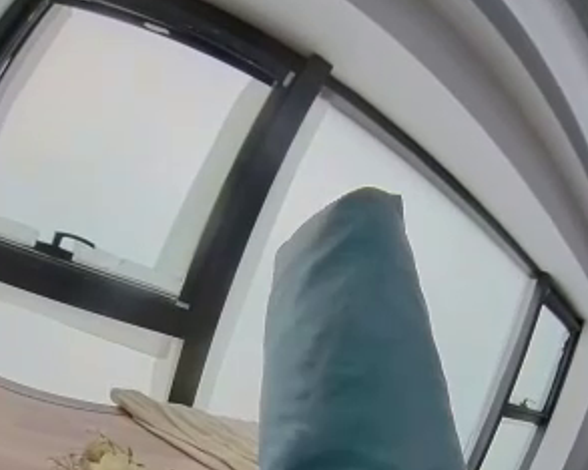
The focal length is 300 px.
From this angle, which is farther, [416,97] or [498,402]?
[498,402]

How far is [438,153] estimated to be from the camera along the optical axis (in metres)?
1.16

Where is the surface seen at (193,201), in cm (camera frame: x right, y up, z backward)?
(-29.3, 10.4, -93.3)

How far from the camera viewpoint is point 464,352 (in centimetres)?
130.0

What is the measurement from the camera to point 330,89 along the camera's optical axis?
105.8cm

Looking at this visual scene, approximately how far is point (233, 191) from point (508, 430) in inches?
88.56

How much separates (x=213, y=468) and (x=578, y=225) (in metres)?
1.83

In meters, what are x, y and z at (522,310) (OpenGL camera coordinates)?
(1.376, -0.374, -1.478)

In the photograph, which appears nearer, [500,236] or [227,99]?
[227,99]

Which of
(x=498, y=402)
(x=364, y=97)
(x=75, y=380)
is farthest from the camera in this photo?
(x=498, y=402)

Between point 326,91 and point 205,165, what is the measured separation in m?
0.47

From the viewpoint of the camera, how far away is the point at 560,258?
1238 mm

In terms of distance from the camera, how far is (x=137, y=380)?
31.60 inches

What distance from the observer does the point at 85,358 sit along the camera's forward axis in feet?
2.51

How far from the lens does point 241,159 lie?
0.91m

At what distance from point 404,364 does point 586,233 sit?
190.4 centimetres

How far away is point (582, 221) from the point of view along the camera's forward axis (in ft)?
3.94

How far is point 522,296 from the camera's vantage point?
4.955 feet

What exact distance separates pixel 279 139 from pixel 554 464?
2.77 meters

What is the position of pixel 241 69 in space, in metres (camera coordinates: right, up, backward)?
(-0.167, 0.511, -0.960)

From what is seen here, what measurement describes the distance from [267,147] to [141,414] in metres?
0.75

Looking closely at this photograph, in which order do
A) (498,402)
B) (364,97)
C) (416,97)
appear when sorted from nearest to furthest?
(416,97) < (364,97) < (498,402)

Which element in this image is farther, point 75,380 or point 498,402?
point 498,402
